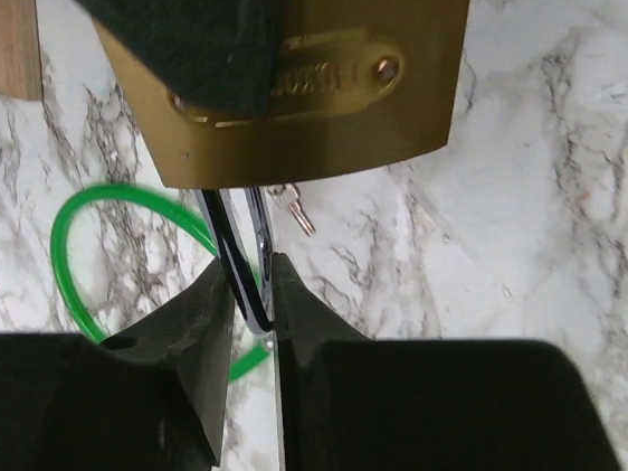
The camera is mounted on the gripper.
Operator: Where does the silver key sit laterally compared with the fingertips?
Robot: right by 15 millimeters
Operator: Operator question: is the brass padlock on the right of the gripper?
Robot: yes
Operator: How far forward, along the gripper's axis, is the silver key from the tips of the jaws?
Robot: approximately 107 millimeters
